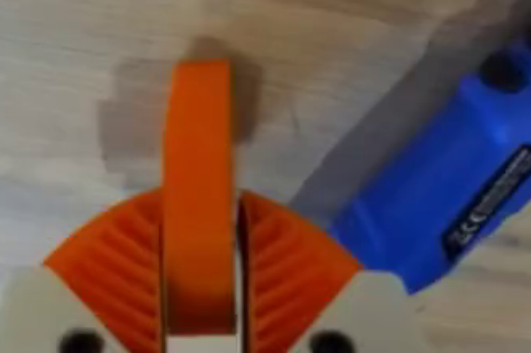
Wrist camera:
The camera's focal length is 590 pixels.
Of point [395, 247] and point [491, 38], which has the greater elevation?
point [395, 247]
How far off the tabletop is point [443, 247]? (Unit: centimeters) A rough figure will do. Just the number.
4
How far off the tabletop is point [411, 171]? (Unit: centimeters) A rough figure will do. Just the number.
3
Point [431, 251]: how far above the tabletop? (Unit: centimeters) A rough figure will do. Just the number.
4
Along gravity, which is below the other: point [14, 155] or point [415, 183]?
point [14, 155]
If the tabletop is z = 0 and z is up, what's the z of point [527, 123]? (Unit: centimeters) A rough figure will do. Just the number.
4
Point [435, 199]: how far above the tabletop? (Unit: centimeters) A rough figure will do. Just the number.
4
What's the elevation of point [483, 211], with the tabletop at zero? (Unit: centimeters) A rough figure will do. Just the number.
4
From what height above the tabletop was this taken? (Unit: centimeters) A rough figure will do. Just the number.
20
